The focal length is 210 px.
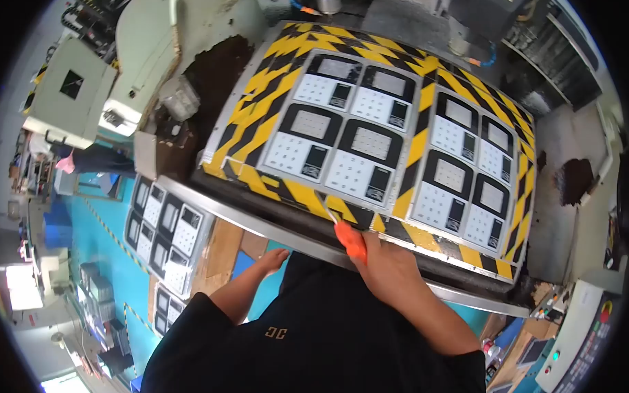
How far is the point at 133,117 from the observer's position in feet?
2.41

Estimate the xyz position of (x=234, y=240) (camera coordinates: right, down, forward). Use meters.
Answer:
(-0.285, 0.156, 0.711)

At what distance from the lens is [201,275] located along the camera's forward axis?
58.8 centimetres

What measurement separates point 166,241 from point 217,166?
32.2cm

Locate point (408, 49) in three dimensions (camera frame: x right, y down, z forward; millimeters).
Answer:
(291, -454, 491)

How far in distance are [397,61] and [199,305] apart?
74.1cm

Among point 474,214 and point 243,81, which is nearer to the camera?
point 474,214

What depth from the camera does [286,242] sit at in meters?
0.42

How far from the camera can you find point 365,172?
0.47 meters

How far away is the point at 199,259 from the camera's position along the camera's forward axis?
0.57 meters

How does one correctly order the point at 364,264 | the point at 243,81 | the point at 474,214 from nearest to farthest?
the point at 364,264 < the point at 474,214 < the point at 243,81

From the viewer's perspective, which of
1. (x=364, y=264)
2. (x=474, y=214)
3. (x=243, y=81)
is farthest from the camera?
(x=243, y=81)

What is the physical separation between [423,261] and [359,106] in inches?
16.17

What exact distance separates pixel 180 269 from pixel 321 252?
1.556 ft

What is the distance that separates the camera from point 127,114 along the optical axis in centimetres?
72.5

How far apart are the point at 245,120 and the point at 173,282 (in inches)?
22.16

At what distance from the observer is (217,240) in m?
0.61

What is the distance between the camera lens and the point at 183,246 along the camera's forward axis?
0.55m

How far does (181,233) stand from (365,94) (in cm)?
66.1

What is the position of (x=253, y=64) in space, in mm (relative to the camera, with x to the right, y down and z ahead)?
(-185, -404, 539)

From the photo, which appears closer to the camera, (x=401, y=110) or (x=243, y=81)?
(x=401, y=110)

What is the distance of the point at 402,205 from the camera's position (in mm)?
453
